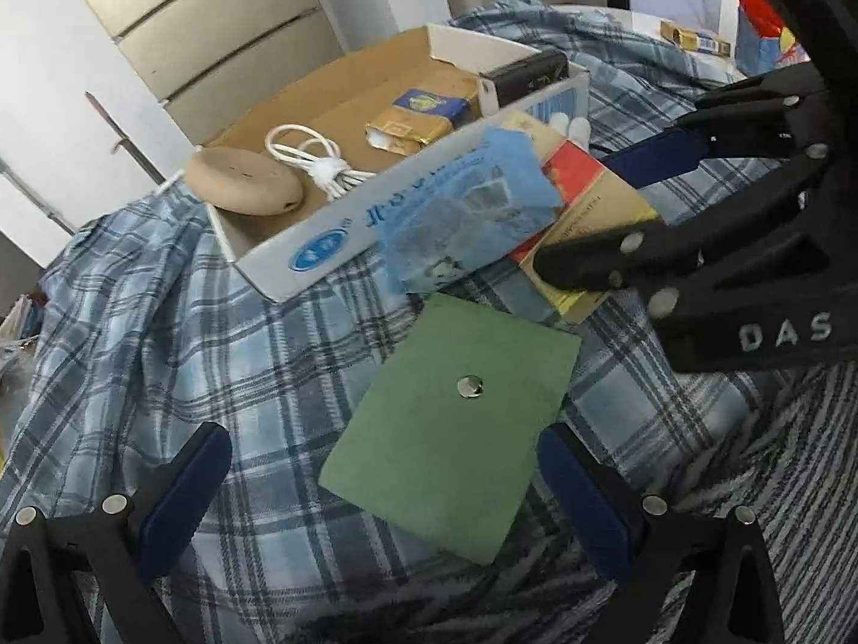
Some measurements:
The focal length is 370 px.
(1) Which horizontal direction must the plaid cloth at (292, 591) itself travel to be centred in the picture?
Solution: Right.
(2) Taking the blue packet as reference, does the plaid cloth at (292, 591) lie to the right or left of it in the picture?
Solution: Left.
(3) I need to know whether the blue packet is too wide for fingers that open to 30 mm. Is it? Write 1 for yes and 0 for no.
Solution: 1
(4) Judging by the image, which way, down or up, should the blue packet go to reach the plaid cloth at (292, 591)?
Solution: Down.
